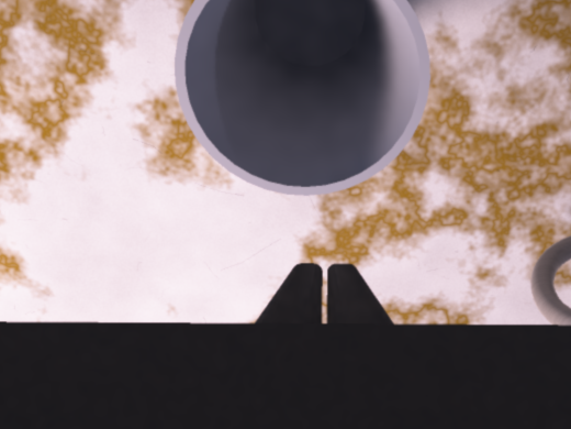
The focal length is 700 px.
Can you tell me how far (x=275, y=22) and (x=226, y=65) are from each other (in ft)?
0.184

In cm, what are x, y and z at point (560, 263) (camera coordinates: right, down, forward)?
(12.4, 2.2, 30.6)

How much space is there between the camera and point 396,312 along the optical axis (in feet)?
1.188

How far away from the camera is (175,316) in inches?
14.55

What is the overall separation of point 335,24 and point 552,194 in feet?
0.433

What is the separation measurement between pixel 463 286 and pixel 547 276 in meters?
0.062

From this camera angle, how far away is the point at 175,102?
31.6cm

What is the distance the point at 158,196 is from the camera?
33.8 cm

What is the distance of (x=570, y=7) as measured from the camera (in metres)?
0.286

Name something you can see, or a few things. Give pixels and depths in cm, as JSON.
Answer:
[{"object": "cup", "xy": [302, 72], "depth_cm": 29.4}]

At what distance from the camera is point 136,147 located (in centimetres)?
32.7

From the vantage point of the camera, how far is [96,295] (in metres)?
0.366

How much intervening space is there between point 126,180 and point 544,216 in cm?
20.1

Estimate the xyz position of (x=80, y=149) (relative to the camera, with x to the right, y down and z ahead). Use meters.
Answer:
(-0.093, -0.030, 0.328)

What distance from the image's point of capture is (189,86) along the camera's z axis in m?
0.209
